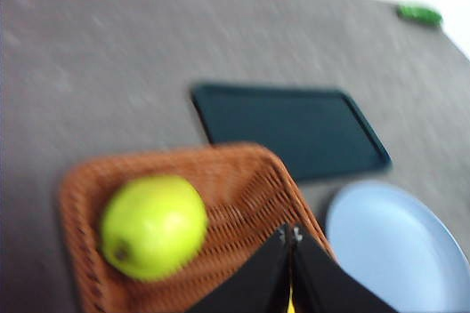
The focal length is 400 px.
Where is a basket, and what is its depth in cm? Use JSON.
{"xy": [245, 186], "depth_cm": 40.9}
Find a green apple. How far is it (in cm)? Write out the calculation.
Location: (154, 220)
Endpoints: (101, 228), (206, 228)
Size in the image = 206 - 101 = 105 px
Actual size ≈ 7.4 cm
Depth = focal length * actual size / size in the image = 400 * 7.4 / 105 = 28.2 cm
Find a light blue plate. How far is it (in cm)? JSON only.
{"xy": [389, 242], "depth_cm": 49.5}
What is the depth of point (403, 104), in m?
0.74
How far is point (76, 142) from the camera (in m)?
0.39
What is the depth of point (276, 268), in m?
0.10
